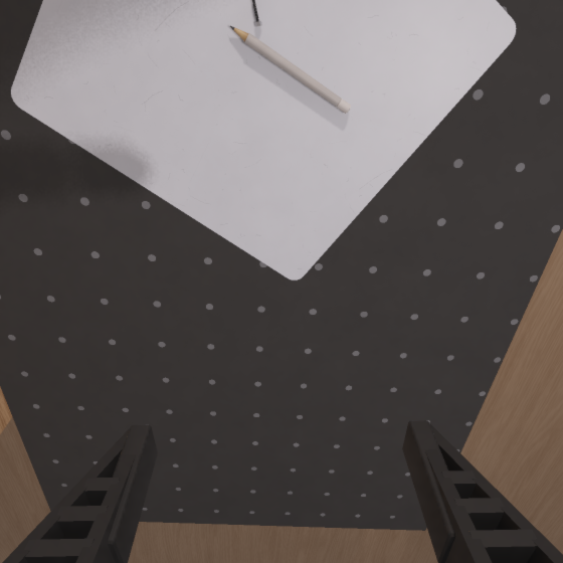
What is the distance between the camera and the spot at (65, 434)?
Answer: About 58.3 centimetres from the camera.
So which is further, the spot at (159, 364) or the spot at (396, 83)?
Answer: The spot at (159, 364) is the more distant one.
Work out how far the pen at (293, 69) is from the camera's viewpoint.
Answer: The depth is 33.7 centimetres.
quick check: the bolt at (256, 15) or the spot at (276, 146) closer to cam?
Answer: the bolt at (256, 15)
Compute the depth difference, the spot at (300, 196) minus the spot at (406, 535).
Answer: Around -192.8 centimetres, I think.
